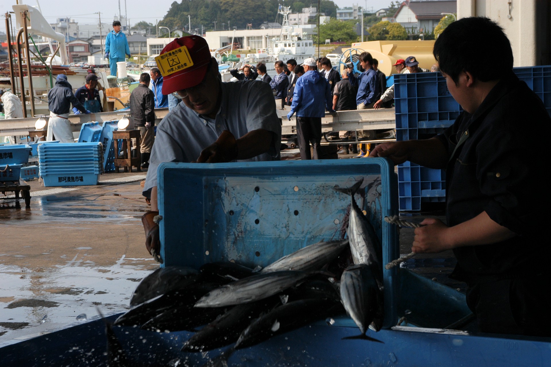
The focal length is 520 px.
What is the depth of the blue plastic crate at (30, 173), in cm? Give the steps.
Opposite edges: (20, 172), (38, 172)
Real size ~ 32.3 cm
Size in the image = 38 - 20 = 18 px
Distance = focal length * real size / size in the image = 520 * 32.3 / 18 = 933.1 cm
